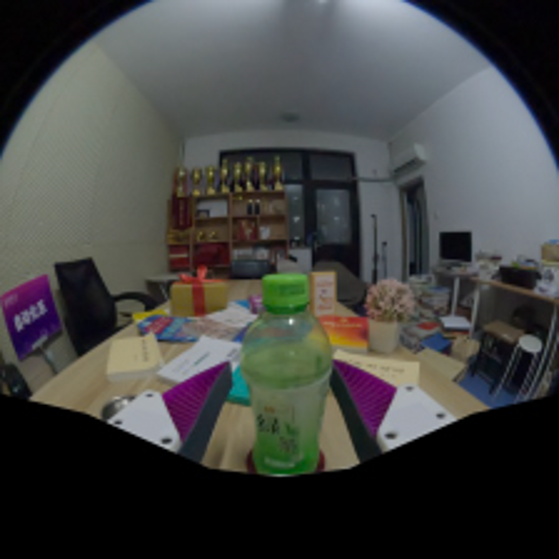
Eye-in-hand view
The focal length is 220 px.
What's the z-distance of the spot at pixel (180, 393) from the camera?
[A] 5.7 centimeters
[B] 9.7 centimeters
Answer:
B
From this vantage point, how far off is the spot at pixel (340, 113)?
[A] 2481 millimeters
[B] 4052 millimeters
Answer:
A
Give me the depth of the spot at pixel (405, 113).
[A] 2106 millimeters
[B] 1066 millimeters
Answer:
A
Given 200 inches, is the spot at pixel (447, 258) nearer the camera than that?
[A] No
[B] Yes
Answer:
B
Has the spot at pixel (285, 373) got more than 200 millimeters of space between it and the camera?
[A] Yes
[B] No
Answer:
B
